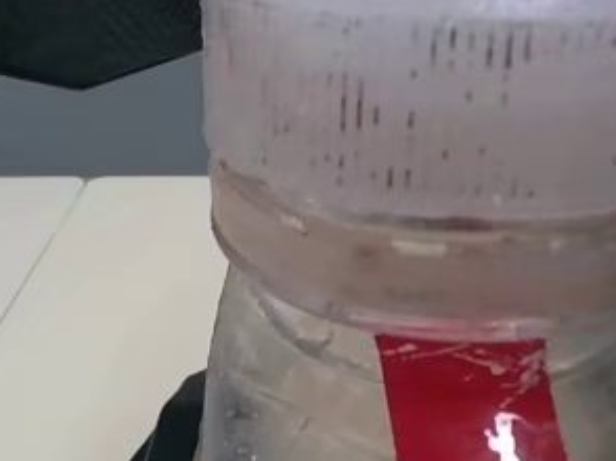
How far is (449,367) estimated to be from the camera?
58 mm

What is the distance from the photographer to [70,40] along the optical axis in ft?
0.315

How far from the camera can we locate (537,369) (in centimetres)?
5.8

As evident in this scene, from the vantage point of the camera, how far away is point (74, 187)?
2.052 feet

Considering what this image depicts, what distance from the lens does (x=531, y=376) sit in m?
0.058

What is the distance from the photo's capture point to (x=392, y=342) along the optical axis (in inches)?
2.33

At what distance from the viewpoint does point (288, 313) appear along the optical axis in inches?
2.46

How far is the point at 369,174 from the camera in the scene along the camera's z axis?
5.7 centimetres

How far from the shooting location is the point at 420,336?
0.059 meters
